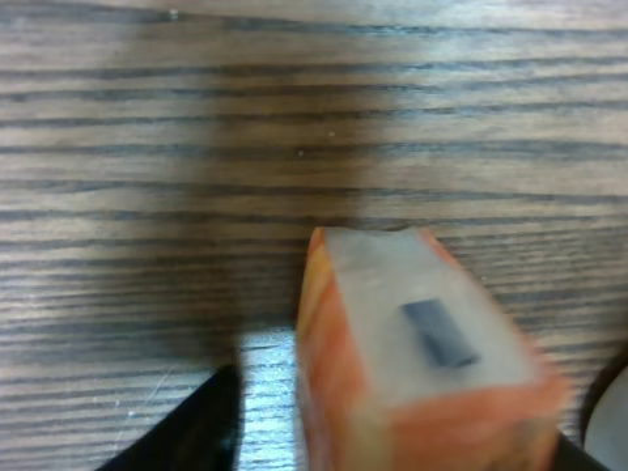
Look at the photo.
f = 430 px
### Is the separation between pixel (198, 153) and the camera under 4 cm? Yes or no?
no

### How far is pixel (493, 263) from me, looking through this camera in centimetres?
approx. 9.1 cm

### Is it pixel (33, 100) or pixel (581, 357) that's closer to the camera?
pixel (33, 100)

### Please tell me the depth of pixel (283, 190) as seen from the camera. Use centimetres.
approx. 8.5 cm

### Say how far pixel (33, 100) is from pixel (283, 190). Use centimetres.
approx. 4.6 cm

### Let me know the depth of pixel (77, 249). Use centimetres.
approx. 8.8 cm

